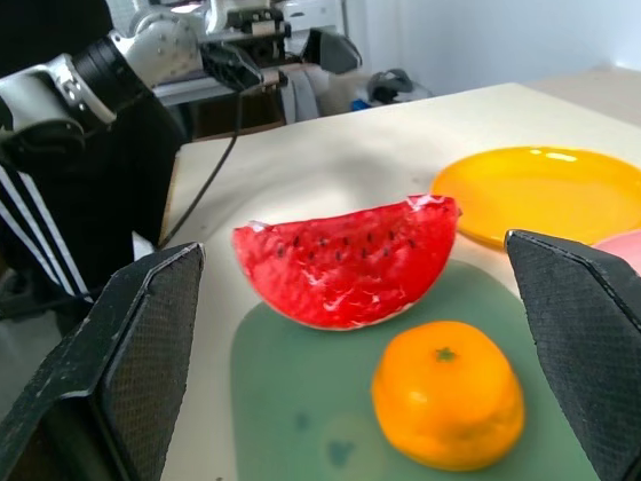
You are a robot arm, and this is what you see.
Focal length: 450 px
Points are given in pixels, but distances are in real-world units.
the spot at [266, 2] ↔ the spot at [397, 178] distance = 26.7 cm.
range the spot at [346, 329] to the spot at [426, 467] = 12.4 cm.
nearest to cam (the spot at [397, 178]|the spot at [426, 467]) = The spot at [426, 467].
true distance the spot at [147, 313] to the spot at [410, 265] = 25.9 cm.
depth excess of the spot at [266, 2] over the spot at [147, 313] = 27.4 cm.
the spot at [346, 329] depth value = 34.0 cm.
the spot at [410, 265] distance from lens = 31.2 cm.
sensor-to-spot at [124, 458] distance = 6.3 cm.
